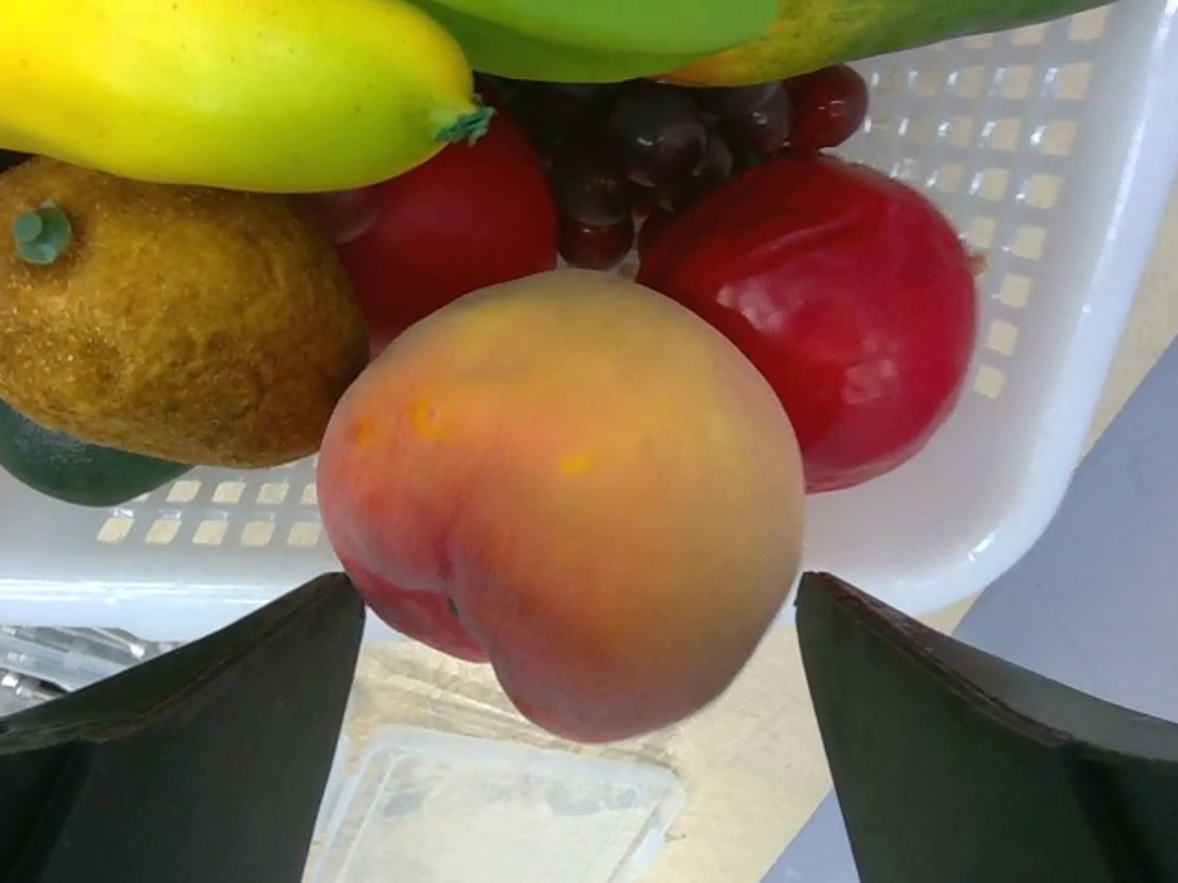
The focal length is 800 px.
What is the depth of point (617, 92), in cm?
16.8
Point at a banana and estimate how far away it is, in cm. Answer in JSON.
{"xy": [264, 96], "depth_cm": 7.7}
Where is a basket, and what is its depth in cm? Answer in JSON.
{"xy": [1033, 118], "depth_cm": 16.4}
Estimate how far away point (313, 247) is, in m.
0.120
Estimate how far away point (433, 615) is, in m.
0.123
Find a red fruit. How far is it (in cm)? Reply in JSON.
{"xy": [818, 258], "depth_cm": 15.1}
